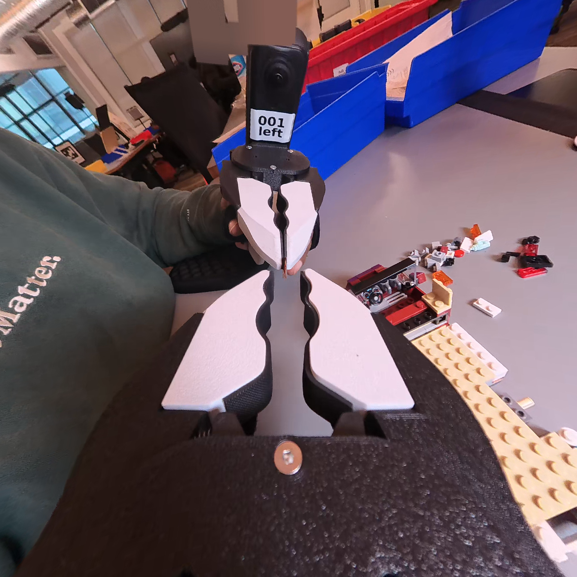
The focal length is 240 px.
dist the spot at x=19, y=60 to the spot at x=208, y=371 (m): 8.365
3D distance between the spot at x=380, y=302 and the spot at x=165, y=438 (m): 0.170
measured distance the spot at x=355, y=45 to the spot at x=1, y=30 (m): 7.295
